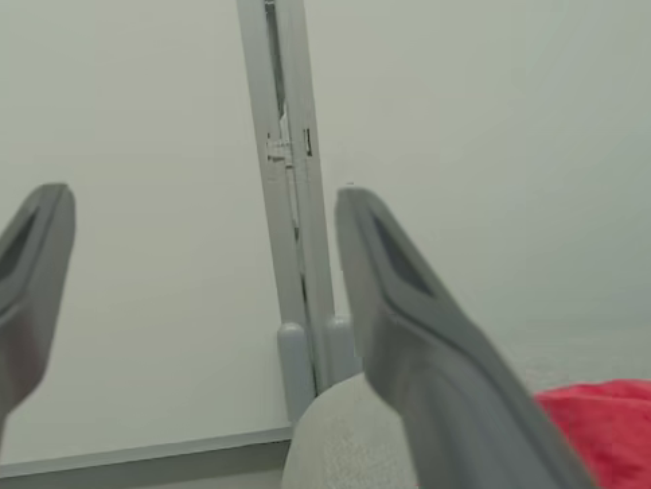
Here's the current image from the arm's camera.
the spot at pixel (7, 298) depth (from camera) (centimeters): 8.0
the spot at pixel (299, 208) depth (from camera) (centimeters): 87.0
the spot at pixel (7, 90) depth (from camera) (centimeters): 74.7
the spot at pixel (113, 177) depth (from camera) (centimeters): 81.2
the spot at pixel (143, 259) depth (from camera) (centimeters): 85.6
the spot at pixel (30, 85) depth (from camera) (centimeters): 75.1
